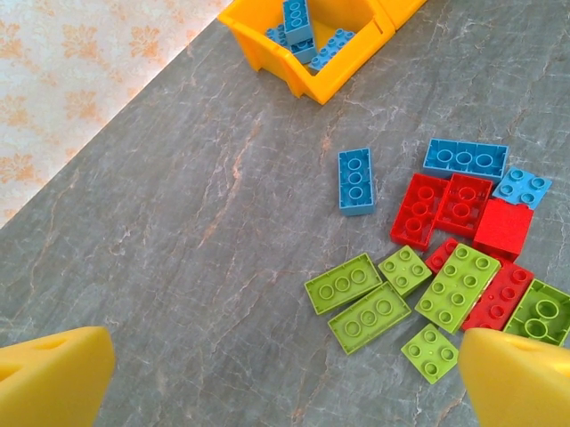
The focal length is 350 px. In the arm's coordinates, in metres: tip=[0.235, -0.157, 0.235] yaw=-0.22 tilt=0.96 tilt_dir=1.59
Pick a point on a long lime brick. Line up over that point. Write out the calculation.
Long lime brick: pixel (468, 271)
Where the gripper would land: (377, 374)
Gap right in the picture ≈ 0.078 m
Gap up in the picture ≈ 0.068 m
Picture right, in the arm's axes = (cos(yaw), sin(yaw)) = (cos(-0.22), sin(-0.22)) = (0.976, -0.218)
Picture up, in the arm's axes = (-sin(yaw), cos(yaw)) = (0.218, 0.976)
Move = gap right × picture right + gap up × picture up = 0.078 × (0.976, -0.218) + 0.068 × (0.218, 0.976) = (0.091, 0.049) m
New position = tip + move = (0.235, -0.157) + (0.091, 0.049) = (0.326, -0.108) m
Length of the move = √(0.091² + 0.049²) = 0.103 m
Already lined up (within 0.02 m)? 0.103 ≥ 0.02, so no
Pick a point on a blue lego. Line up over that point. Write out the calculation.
Blue lego: pixel (519, 187)
Where the gripper would land: (377, 374)
Gap right in the picture ≈ 0.133 m
Gap up in the picture ≈ 0.136 m
Picture right, in the arm's axes = (cos(yaw), sin(yaw)) = (cos(-0.22), sin(-0.22)) = (0.976, -0.218)
Picture up, in the arm's axes = (-sin(yaw), cos(yaw)) = (0.218, 0.976)
Move = gap right × picture right + gap up × picture up = 0.133 × (0.976, -0.218) + 0.136 × (0.218, 0.976) = (0.159, 0.104) m
New position = tip + move = (0.235, -0.157) + (0.159, 0.104) = (0.394, -0.053) m
Length of the move = √(0.159² + 0.104²) = 0.190 m
Already lined up (within 0.02 m)? 0.190 ≥ 0.02, so no
